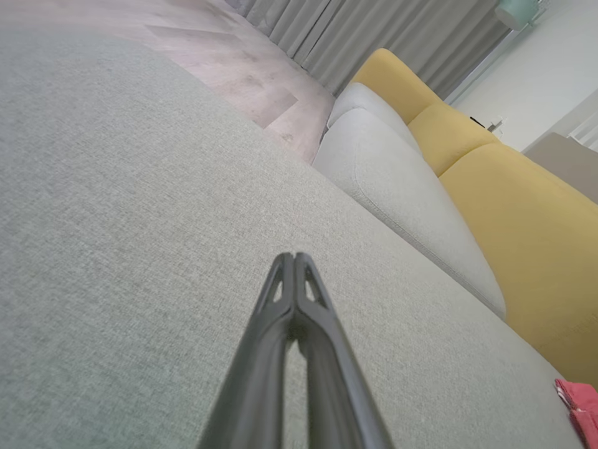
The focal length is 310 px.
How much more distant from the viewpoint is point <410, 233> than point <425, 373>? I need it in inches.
About 16 inches further away.
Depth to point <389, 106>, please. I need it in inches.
Around 95 inches.
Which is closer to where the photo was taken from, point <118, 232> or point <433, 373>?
Point <118, 232>, I think.
